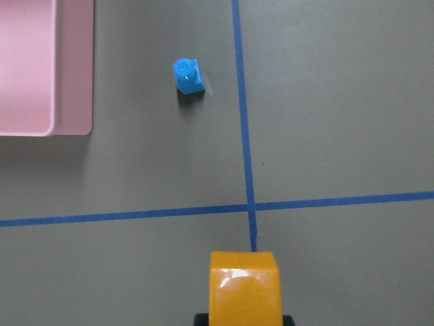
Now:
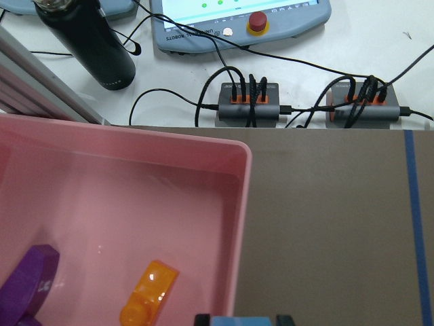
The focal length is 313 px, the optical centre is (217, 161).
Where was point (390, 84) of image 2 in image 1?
out of view
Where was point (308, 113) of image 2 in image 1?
out of view
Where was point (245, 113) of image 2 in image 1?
out of view
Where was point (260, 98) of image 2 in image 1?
out of view
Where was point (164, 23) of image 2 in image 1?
out of view
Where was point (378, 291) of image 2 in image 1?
[206, 52]
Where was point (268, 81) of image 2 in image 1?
out of view
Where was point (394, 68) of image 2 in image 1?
out of view
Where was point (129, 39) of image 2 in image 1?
out of view
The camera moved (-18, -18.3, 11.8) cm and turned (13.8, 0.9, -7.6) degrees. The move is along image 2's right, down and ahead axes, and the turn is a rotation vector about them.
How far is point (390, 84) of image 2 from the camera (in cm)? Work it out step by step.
Same point in image 1: out of view, so can't triangulate
Depth by eye ≈ 48.7 cm
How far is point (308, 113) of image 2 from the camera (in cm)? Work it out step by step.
Same point in image 1: out of view, so can't triangulate
Depth by eye ≈ 49.4 cm
